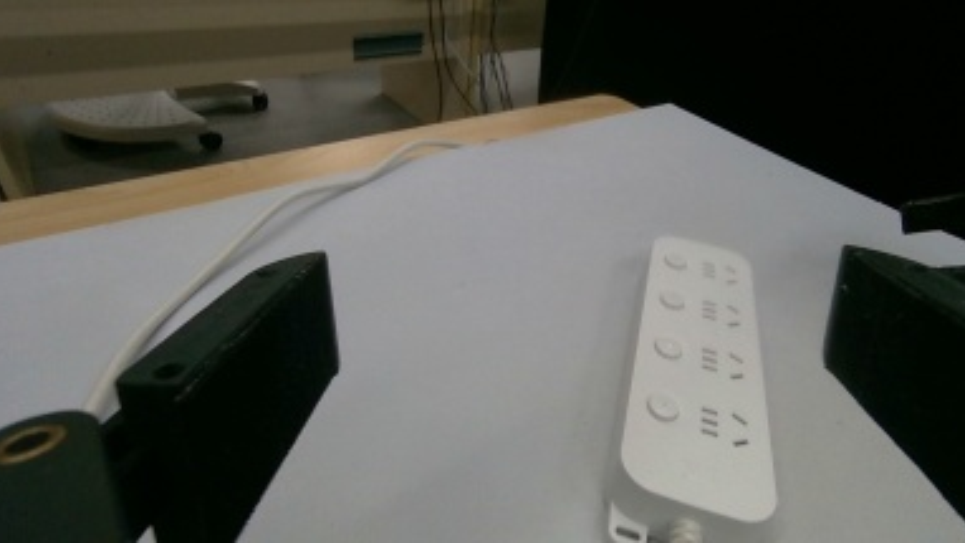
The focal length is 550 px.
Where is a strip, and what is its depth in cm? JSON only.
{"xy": [703, 380], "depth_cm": 27.8}
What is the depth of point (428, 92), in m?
1.840
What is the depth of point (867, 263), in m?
0.087
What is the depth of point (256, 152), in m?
1.663
